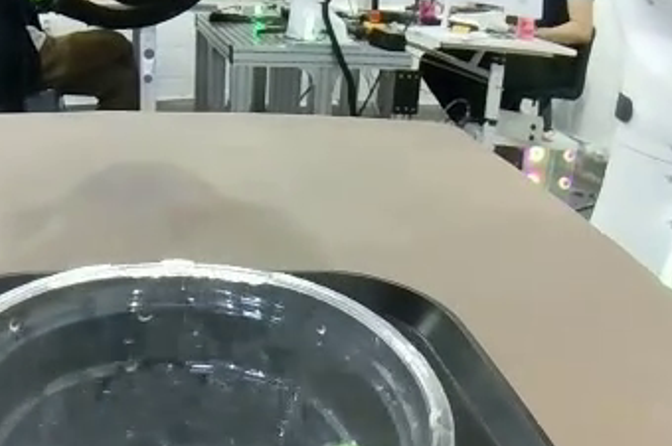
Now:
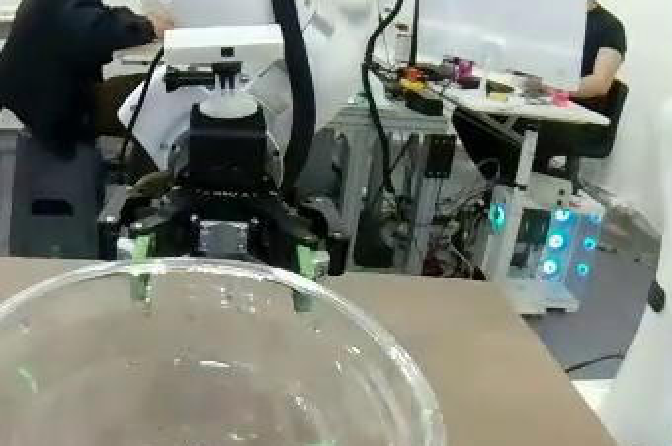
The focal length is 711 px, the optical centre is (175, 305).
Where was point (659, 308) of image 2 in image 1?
[628, 118]
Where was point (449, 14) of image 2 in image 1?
out of view
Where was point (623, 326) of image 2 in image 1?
hidden
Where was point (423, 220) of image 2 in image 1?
hidden
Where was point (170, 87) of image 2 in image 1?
out of view
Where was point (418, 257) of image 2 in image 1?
hidden
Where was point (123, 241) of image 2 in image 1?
out of view
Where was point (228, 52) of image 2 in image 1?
out of view
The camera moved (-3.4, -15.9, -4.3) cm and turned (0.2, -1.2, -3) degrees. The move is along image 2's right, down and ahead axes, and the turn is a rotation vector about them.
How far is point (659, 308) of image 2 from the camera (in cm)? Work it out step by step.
Same point in image 1: (628, 118)
Lens distortion: too large to triangulate
Depth by eye ~ 61.7 cm
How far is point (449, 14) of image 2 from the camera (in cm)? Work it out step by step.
Same point in image 1: out of view, so can't triangulate
Depth by eye ~ 222.7 cm
